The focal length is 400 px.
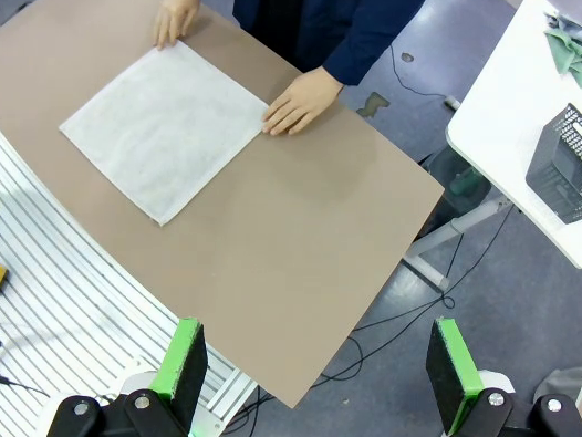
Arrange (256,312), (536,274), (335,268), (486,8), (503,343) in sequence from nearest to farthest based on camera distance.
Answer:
(256,312)
(335,268)
(503,343)
(536,274)
(486,8)

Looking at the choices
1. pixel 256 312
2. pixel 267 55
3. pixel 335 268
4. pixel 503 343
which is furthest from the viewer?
pixel 503 343

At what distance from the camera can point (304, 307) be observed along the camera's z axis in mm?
748

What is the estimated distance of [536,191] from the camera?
3.156ft

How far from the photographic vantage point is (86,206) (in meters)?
0.72

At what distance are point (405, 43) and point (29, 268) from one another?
2.32m

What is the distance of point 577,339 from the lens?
185.8 cm

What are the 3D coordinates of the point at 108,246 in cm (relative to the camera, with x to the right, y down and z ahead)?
(-34.7, 5.2, 71.1)

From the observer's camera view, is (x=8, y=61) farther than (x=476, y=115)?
No

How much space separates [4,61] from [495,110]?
53.32 inches

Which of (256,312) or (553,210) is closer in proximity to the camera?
(256,312)

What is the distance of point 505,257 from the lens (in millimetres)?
1918

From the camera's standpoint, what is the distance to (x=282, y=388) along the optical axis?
2.267 feet

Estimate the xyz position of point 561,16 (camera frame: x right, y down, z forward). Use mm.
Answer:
(1141, -872, 1272)

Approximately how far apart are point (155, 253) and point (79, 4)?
0.74 meters

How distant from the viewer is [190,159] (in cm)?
79.8

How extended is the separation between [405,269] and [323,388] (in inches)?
25.88

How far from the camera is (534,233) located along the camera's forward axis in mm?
2008

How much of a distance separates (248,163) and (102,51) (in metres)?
0.47

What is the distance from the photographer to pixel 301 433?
1.48m

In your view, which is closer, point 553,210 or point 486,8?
point 553,210

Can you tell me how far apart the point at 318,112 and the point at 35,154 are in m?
0.62

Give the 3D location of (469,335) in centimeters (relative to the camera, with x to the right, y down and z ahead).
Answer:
(85.6, 56.3, 174.2)
